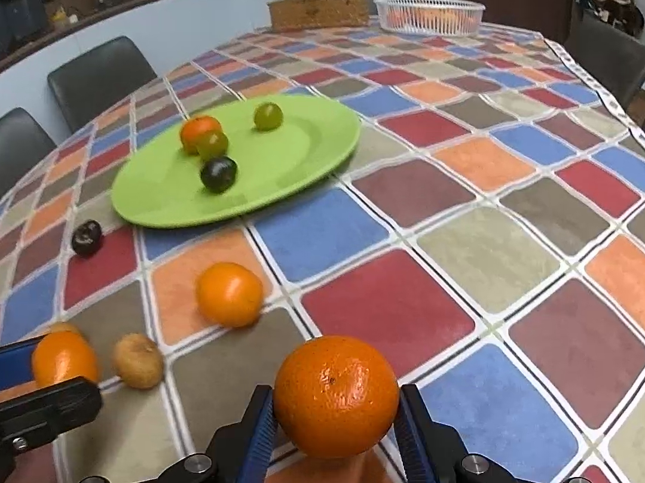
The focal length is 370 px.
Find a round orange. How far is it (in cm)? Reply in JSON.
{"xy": [335, 388], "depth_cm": 10.3}
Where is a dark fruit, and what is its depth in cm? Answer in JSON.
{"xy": [218, 173], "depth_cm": 24.8}
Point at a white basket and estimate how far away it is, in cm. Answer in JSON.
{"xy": [401, 14], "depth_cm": 63.3}
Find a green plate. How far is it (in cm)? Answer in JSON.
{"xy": [158, 189], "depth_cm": 27.6}
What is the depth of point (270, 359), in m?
0.17
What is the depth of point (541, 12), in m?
1.47
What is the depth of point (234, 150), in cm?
30.7
